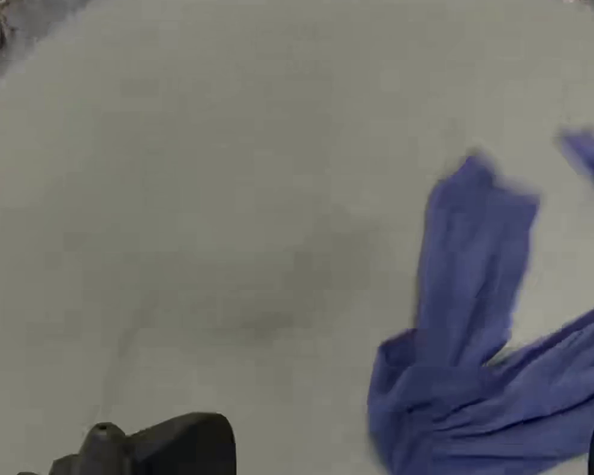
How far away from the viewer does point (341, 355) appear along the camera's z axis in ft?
0.75

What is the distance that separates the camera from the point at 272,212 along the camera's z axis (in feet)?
0.97

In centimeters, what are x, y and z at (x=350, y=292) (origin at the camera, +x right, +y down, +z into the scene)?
(3.9, 4.2, 25.4)

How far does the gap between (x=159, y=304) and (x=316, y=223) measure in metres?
0.14

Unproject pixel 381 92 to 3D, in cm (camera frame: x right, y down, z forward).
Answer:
(9.4, -17.9, 38.8)

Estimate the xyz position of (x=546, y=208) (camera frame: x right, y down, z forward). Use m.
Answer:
(0.251, -0.034, 0.282)

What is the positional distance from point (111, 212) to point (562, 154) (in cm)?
51.2

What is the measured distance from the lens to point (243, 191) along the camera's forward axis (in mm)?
309

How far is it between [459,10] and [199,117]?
62.0cm

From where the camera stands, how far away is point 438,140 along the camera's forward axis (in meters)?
0.34

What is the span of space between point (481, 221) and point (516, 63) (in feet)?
1.30

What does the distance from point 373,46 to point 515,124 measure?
24.5cm

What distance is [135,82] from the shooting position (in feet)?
1.44

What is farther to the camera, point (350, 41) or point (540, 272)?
point (350, 41)

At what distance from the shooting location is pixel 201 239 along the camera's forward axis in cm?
28.7

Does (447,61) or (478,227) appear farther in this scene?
(447,61)

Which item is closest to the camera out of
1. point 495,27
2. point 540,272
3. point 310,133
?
point 540,272

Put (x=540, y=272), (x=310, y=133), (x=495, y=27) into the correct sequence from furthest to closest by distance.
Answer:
(x=495, y=27), (x=310, y=133), (x=540, y=272)

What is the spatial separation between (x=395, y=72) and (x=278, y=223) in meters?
0.28

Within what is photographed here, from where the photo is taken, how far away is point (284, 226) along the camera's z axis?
28.7cm

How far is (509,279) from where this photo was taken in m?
0.25

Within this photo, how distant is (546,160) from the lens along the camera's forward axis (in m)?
0.32

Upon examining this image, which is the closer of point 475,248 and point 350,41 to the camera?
point 475,248
